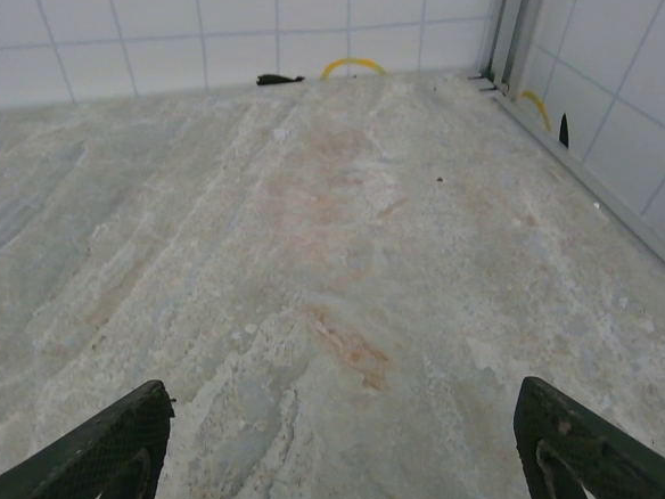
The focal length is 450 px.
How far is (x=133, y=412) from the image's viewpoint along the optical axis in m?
0.080

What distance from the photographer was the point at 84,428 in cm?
7.2

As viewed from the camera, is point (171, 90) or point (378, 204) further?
point (171, 90)

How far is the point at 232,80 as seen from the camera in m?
0.456

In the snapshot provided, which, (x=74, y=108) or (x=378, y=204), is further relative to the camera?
(x=74, y=108)

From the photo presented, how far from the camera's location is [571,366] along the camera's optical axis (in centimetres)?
20.3

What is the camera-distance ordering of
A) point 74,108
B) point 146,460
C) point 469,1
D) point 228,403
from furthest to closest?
point 469,1 > point 74,108 > point 228,403 > point 146,460

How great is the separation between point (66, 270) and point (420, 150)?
0.812 ft

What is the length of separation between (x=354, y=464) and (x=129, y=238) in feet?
0.602

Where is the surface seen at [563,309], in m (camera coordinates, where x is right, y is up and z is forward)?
(0.118, -0.030, 0.226)

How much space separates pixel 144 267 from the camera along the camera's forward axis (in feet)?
0.817

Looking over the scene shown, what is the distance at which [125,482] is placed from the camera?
83 mm

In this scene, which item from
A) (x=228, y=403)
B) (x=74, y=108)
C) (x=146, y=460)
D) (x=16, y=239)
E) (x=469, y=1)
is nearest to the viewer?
(x=146, y=460)

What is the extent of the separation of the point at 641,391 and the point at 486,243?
0.343 feet

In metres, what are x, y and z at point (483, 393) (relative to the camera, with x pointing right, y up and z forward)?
(0.065, -0.062, 0.193)

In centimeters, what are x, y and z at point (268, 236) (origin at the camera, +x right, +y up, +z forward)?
(-3.8, 0.8, 26.7)

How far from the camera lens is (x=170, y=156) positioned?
0.331m

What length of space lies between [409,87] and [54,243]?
0.319 m

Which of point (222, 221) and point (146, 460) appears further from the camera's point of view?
point (222, 221)

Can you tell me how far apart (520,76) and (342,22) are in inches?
7.97

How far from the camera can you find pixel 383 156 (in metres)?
0.330

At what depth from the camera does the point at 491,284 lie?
0.782ft
